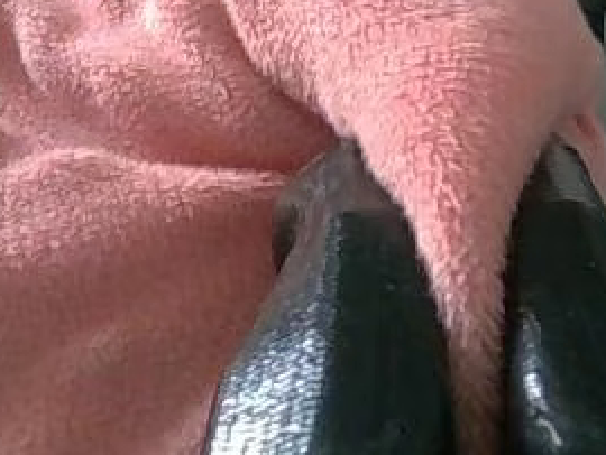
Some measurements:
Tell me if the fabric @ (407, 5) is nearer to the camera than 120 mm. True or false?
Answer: True.
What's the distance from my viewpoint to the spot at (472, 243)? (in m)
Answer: 0.067
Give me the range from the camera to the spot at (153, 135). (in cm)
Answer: 11.4
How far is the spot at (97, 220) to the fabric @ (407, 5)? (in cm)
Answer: 4.3
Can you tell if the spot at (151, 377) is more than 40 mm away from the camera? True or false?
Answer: True.
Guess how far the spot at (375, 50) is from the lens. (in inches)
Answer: 3.2
